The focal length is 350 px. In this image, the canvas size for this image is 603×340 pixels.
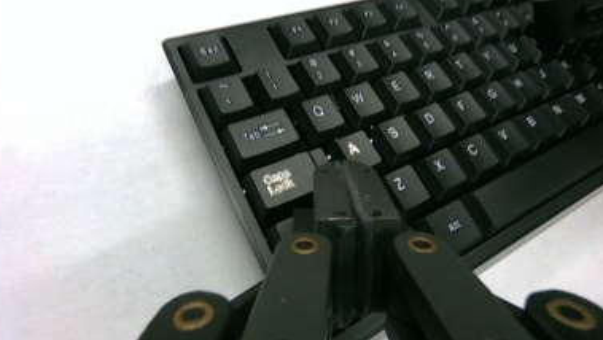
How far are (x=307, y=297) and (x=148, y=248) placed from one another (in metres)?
0.082

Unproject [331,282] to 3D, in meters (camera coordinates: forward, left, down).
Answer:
(0.066, -0.006, 0.022)

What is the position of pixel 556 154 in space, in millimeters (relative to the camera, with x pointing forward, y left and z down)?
(143, -109, -6)

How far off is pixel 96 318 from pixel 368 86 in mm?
123

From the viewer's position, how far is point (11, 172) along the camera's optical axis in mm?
122

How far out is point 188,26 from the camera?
16.7cm

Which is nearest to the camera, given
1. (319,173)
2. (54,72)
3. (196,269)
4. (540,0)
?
(319,173)

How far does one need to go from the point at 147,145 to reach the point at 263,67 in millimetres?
55

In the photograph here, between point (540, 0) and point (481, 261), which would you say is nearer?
point (481, 261)

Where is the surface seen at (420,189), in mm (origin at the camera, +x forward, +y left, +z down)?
(122, -43, 7)

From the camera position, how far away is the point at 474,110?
143 millimetres

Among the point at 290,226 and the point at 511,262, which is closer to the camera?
the point at 290,226

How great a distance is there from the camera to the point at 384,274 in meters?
0.075

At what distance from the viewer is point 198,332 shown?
0.052 metres

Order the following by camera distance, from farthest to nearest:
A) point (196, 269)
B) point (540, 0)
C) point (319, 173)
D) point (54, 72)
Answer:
point (540, 0) → point (54, 72) → point (196, 269) → point (319, 173)

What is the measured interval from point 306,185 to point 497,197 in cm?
7.4

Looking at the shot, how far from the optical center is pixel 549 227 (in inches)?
5.83

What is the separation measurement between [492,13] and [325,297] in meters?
0.187

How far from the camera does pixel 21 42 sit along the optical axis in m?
0.147

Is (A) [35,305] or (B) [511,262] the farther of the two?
(B) [511,262]

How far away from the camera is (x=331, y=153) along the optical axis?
0.416ft

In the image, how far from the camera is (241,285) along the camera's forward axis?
0.118 metres

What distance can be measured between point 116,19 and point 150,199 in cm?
9.4
